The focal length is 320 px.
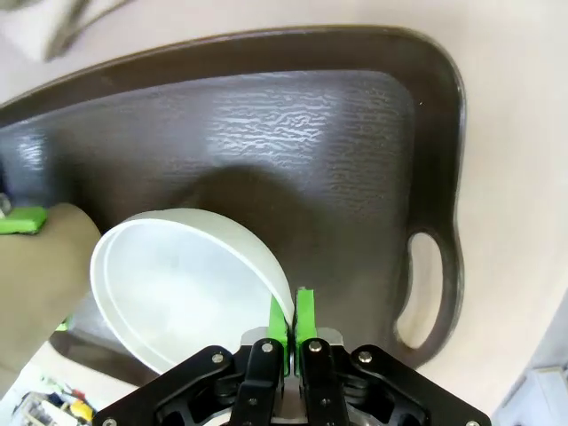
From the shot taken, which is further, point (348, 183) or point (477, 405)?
point (477, 405)

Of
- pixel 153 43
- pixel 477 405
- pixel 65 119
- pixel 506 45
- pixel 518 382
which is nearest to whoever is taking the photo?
pixel 506 45

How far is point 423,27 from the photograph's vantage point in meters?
0.127

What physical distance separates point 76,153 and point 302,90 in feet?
0.538

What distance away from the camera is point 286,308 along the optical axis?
125 mm

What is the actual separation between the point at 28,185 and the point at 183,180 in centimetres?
16.9

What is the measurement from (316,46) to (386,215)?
3.82 inches

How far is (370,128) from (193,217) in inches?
3.79

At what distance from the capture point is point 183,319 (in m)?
0.186

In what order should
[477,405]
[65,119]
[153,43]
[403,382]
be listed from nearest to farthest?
[403,382] → [153,43] → [65,119] → [477,405]

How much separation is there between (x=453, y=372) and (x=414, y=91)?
0.730 ft

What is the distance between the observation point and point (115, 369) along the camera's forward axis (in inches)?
11.35

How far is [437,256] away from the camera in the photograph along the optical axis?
18.1 cm

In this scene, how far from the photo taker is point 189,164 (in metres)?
0.181

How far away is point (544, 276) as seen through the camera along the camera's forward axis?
0.172 m

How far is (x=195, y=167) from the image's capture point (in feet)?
0.593

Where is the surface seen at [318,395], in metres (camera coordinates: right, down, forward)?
(0.009, 0.049, 0.081)

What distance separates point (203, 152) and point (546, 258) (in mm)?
232

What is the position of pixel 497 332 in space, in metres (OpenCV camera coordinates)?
(0.163, 0.086, 0.199)

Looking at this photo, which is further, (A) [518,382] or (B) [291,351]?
(A) [518,382]

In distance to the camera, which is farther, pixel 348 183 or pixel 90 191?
pixel 90 191

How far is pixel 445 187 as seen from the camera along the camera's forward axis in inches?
5.53

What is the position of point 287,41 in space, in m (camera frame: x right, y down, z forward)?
(0.001, -0.077, 0.124)
